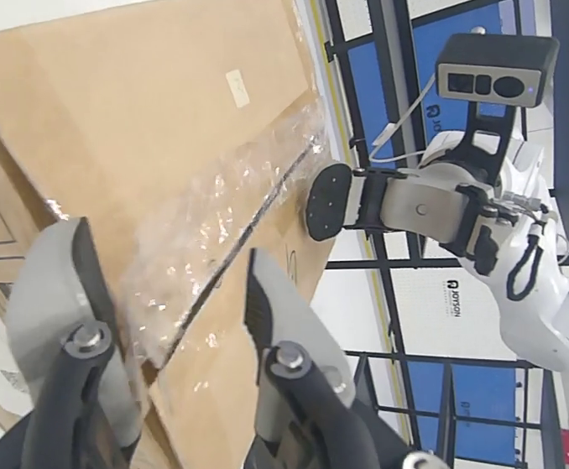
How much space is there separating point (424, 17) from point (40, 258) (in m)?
3.110

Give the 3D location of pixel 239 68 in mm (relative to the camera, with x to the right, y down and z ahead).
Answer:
(-27, -100, 245)

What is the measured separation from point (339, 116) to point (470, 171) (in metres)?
2.967

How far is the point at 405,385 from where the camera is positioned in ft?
12.774

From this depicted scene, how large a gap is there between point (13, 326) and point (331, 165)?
24.5 cm

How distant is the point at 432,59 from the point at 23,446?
10.351 ft

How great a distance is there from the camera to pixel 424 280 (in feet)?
11.478

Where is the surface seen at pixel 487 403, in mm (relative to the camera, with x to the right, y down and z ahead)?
(1858, 1559, 3913)

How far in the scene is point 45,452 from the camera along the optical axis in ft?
0.196

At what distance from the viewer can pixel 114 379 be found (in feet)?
0.270

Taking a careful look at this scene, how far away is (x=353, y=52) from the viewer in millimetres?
2968

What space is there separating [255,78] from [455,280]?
3448mm

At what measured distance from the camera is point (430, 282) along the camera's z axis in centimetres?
349.2

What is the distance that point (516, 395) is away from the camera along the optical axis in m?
3.780

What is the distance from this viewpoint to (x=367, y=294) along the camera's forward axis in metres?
3.323

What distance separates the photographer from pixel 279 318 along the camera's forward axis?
0.103 meters

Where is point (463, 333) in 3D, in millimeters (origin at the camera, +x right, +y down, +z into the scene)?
(1495, 835, 3612)

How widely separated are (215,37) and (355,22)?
303.6cm
